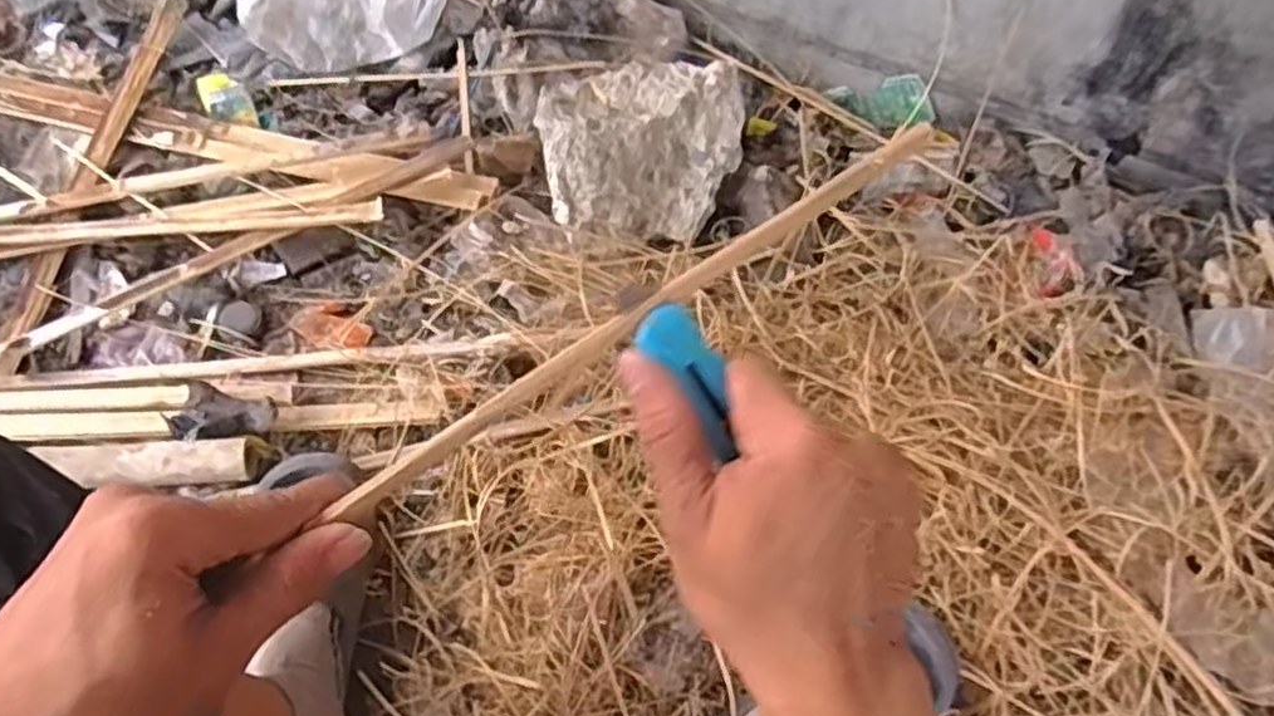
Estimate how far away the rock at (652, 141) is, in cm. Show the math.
Opposite edges: (533, 122), (745, 122)
Actual size ≈ 23.0 cm
Size in pixels = 745 - 533 = 212 px
Focal length ≈ 860 px
Depth = focal length * actual size / size in pixels = 860 * 23.0 / 212 = 93.3 cm
